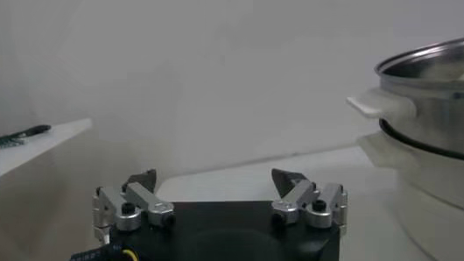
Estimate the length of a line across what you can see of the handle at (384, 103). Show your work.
True size ≈ 8.0 cm
Edges: (346, 100), (415, 107)
Size in pixels = √((415 - 346)² + (107 - 100)²) = 69 px
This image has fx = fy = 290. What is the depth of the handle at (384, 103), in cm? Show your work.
Depth = focal length · true size / size in pixels = 290 · 8.0 / 69 = 33.6 cm
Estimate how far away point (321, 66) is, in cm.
63.9
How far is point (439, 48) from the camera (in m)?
0.409
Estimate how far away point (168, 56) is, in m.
0.690
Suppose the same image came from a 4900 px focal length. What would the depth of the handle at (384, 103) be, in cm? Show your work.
Depth = focal length · true size / size in pixels = 4900 · 8.0 / 69 = 568.1 cm
